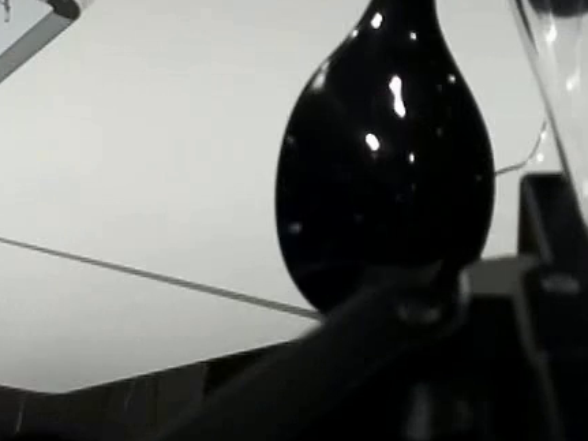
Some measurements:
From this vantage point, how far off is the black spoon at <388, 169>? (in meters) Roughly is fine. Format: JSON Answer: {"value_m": 0.22}
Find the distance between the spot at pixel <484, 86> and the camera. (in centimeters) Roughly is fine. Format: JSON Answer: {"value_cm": 57}
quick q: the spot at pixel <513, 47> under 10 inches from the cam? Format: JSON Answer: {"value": false}
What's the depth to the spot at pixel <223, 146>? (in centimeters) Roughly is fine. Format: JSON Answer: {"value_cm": 70}
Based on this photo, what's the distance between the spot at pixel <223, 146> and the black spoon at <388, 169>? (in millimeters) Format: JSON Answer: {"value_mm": 479}
